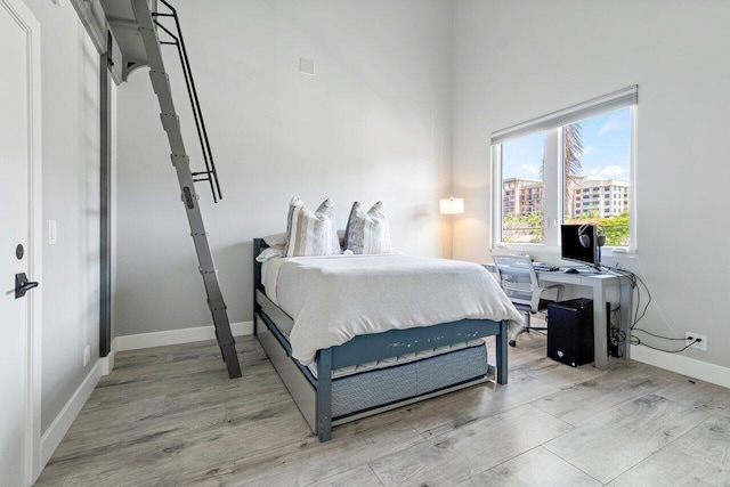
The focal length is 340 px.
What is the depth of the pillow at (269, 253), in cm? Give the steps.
Edge pixels: (255, 258), (283, 249)
True size ≈ 26.2 cm
Size in the image = √((283 - 255)² + (258 - 249)²) = 29 px
Depth = focal length × true size / size in the image = 340 × 26.2 / 29 = 307.2 cm
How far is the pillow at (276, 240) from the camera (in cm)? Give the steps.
Edge pixels: (263, 239), (286, 235)
True size ≈ 21.4 cm
Size in the image = √((286 - 263)² + (239 - 235)²) = 23 px
Depth = focal length × true size / size in the image = 340 × 21.4 / 23 = 316.3 cm
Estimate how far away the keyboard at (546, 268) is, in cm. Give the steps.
Edge pixels: (534, 267), (560, 267)
True size ≈ 23.0 cm
Size in the image = 560 - 534 = 26 px
Depth = focal length × true size / size in the image = 340 × 23.0 / 26 = 300.8 cm
